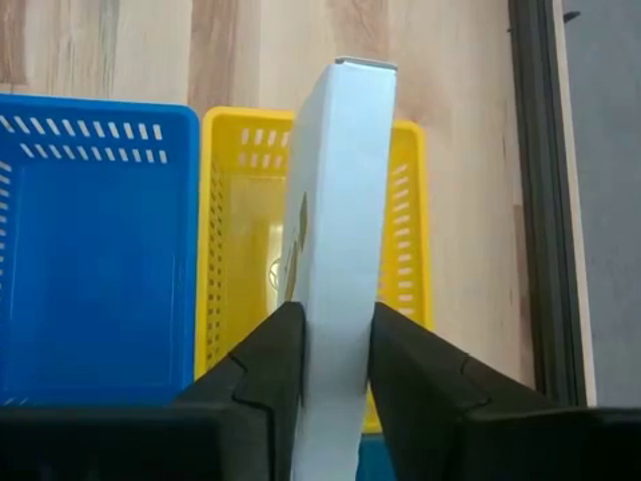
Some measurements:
Point (x=373, y=444) is at a depth of 209 millimetres.
The direct distance between point (x=47, y=230) and point (x=326, y=328) works out to 204 millimetres.
The range from the camera to point (x=458, y=233) is 292 millimetres.
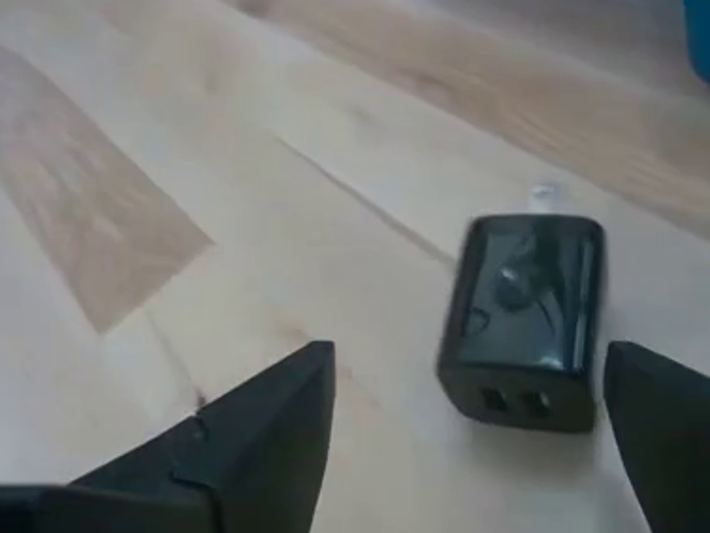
Point (x=613, y=274) is at a depth of 153 millimetres.
The direct distance between point (x=424, y=255) and point (x=204, y=108) works out to 135 millimetres.
The range from the camera to point (x=424, y=255) is 177 millimetres.
